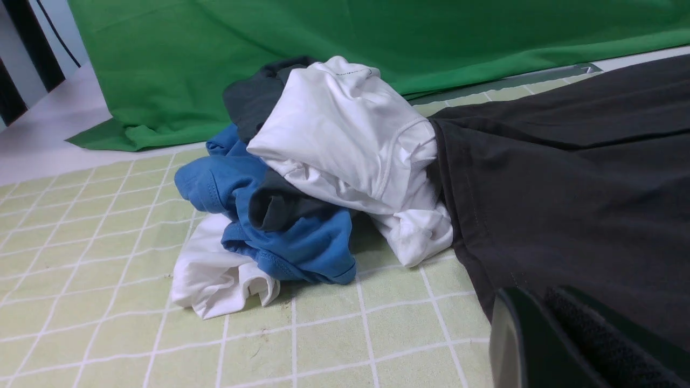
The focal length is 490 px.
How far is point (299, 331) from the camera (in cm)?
32.4
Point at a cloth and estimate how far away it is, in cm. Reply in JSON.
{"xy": [343, 139], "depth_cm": 36.8}
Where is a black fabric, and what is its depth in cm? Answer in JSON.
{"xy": [278, 203], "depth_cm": 33.3}
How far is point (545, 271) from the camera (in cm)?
32.8
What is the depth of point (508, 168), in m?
0.417
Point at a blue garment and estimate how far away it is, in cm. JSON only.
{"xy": [300, 254], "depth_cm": 33.6}
